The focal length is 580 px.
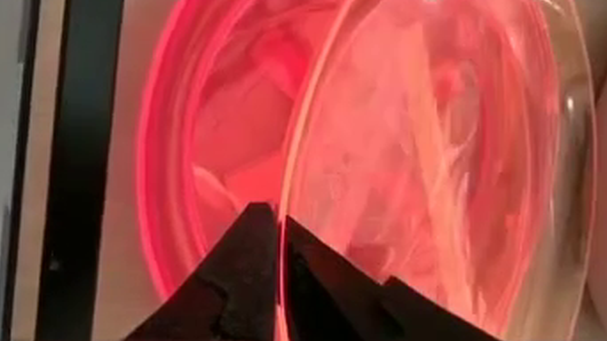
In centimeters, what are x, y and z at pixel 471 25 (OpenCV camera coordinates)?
(5.2, -4.6, 18.7)

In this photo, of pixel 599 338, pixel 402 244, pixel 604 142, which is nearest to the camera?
pixel 402 244

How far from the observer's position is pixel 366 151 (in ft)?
0.556

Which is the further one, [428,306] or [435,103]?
[435,103]

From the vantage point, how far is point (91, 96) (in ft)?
0.317

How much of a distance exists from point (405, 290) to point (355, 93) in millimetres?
96

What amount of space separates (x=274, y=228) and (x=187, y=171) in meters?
0.050

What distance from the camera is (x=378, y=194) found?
17.4cm

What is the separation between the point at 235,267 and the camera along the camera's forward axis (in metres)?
0.078

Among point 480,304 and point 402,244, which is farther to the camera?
point 480,304

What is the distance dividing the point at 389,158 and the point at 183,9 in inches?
3.09

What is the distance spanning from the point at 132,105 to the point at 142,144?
0.014 m

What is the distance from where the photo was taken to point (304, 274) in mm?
84

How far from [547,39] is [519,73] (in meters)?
0.016

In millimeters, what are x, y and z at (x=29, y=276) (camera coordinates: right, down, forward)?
(-60, 23, 120)

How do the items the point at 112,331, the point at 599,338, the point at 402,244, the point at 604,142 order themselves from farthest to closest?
the point at 599,338 > the point at 604,142 > the point at 402,244 > the point at 112,331

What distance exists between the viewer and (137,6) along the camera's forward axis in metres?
0.129

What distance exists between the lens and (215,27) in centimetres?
13.6

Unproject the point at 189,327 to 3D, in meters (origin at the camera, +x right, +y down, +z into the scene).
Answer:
(-0.013, 0.017, 0.062)

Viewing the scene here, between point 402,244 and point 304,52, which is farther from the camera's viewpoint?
point 402,244

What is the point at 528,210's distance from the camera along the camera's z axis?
0.213 metres

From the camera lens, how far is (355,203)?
170 mm

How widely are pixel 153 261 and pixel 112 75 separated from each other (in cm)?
4.8
